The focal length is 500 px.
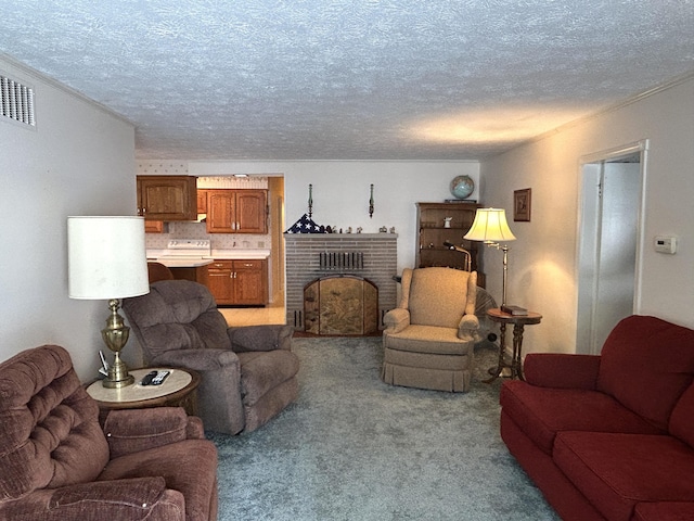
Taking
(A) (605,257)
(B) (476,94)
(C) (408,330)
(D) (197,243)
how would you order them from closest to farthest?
1. (B) (476,94)
2. (A) (605,257)
3. (C) (408,330)
4. (D) (197,243)

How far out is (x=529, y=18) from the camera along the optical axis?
1899 millimetres

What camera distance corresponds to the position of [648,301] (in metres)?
3.02

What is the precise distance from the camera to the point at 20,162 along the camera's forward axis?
8.21 feet

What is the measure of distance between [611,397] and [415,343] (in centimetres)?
167

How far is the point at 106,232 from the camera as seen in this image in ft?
8.25

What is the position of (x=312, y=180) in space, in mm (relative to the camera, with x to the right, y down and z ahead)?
(-445, -1038, 6480)

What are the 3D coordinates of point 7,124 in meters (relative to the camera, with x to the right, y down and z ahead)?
(-1.64, -0.66, 2.40)

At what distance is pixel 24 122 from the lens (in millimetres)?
2535

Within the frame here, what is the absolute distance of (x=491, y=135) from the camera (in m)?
4.46

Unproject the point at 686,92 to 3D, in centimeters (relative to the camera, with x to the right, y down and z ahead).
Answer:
(185, -91, 271)

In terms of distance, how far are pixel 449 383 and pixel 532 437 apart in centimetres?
159

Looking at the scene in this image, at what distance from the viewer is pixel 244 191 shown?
8.39 metres

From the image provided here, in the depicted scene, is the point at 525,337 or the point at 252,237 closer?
the point at 525,337

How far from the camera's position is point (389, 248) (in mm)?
6473

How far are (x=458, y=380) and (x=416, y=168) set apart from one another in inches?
126

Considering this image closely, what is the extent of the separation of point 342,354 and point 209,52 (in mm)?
3755

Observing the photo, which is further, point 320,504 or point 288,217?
point 288,217

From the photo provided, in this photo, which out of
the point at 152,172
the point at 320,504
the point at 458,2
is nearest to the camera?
the point at 458,2

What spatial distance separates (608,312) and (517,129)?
1.65 m

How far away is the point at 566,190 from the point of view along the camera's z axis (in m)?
4.09

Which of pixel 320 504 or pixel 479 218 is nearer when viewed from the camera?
pixel 320 504

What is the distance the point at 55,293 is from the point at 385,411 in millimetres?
2389
